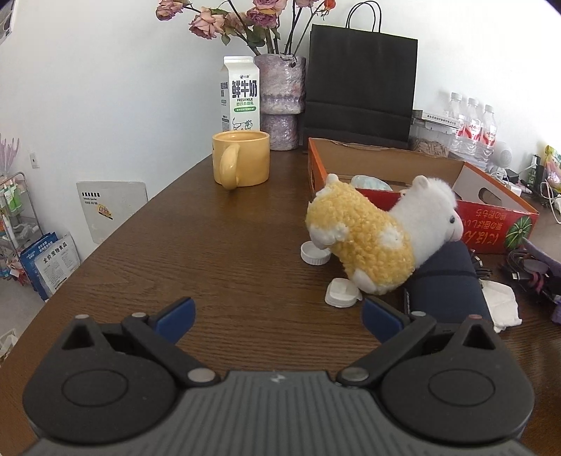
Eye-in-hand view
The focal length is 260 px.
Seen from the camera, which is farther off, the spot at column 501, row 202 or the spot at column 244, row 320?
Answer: spot at column 501, row 202
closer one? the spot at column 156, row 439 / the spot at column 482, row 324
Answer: spot at column 156, row 439
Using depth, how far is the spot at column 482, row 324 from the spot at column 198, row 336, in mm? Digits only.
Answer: 175
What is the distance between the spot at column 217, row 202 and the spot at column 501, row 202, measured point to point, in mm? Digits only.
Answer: 458
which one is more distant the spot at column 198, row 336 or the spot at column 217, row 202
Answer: spot at column 217, row 202
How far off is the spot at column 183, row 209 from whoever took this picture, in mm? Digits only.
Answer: 345
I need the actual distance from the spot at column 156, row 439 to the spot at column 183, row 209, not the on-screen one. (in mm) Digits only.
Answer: 337
